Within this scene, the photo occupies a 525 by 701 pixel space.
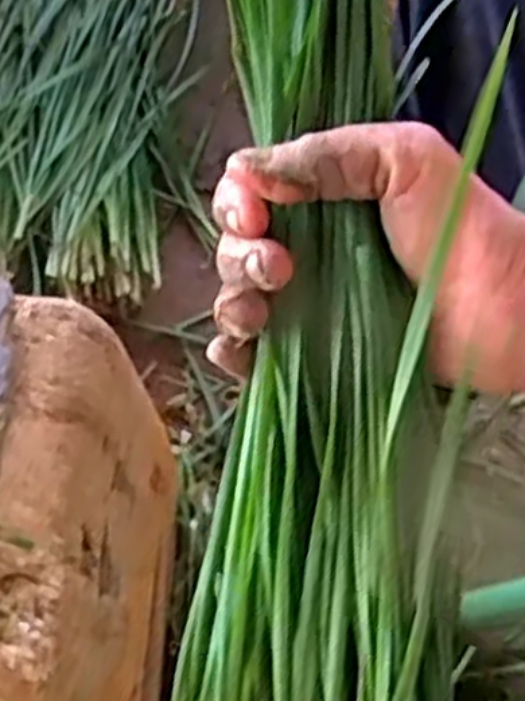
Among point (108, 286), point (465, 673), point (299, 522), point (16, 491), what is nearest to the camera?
point (299, 522)

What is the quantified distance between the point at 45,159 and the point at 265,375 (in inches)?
18.84

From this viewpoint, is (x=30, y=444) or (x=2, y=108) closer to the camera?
(x=30, y=444)

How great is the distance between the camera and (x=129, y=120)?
813 mm

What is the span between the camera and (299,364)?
33.2cm

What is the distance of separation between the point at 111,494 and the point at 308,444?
8.32 inches

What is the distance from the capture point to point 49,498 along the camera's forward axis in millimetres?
444

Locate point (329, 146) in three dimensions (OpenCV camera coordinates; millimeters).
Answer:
(20, -63, 300)

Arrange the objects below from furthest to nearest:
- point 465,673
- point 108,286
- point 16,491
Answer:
point 108,286 → point 465,673 → point 16,491

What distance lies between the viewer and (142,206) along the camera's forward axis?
31.25 inches

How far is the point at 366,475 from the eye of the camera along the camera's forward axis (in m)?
0.330

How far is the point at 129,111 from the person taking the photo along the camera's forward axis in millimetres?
822

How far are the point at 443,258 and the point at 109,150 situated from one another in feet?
1.734

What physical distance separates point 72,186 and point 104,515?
1.073 ft

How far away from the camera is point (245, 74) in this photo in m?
0.330

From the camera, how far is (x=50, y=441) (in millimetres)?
452

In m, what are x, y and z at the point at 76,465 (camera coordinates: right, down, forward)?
(-0.086, 0.053, 0.460)

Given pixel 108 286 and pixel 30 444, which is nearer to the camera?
pixel 30 444

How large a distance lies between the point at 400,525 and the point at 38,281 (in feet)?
1.479

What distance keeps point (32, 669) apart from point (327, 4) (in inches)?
11.35

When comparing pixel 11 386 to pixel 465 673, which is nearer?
pixel 11 386

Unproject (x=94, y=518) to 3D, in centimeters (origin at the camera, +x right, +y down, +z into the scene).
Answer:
(-8.2, 8.2, 48.9)

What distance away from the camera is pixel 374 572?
0.328 m
